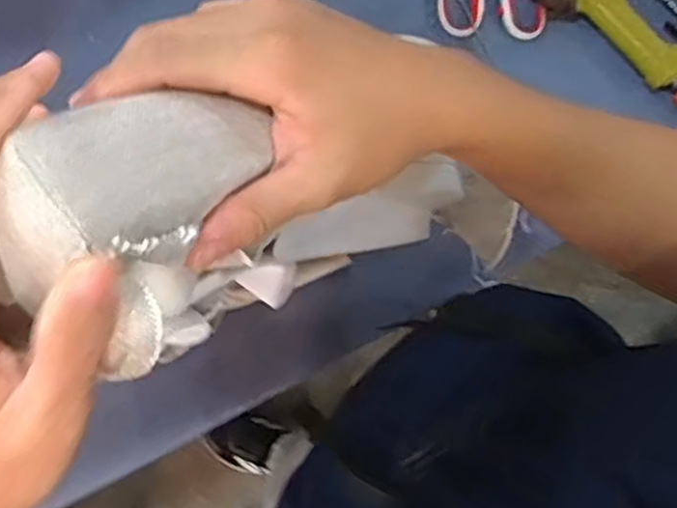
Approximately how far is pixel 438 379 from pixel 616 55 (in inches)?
18.18

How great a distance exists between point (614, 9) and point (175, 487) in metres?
1.14

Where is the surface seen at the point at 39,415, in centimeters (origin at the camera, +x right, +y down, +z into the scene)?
(-9.2, 5.0, 22.8)

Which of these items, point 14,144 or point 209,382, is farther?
point 209,382

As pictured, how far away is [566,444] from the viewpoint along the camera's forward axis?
1.127ft

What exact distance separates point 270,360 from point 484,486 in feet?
1.42

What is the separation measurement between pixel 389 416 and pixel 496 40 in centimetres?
46.2

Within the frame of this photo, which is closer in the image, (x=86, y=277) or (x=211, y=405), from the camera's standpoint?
(x=86, y=277)

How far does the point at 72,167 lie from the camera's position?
0.23 metres

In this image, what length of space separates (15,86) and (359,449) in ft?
1.24

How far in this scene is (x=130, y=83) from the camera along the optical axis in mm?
286

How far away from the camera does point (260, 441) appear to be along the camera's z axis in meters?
1.42

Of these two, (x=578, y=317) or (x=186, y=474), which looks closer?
(x=578, y=317)

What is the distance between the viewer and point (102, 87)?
291 mm

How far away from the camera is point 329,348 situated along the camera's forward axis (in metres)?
0.78

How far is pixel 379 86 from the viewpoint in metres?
0.31

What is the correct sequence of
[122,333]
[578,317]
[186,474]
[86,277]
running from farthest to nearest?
[186,474]
[578,317]
[122,333]
[86,277]

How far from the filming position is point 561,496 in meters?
0.30

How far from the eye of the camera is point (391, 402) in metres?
0.58

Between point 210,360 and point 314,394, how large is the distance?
113mm

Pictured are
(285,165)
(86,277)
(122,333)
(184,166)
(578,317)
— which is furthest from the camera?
(578,317)

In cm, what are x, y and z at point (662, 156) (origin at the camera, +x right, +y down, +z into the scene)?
(16.5, -5.0, 40.8)

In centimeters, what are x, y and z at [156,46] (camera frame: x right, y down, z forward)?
(-7.1, -8.1, 28.8)
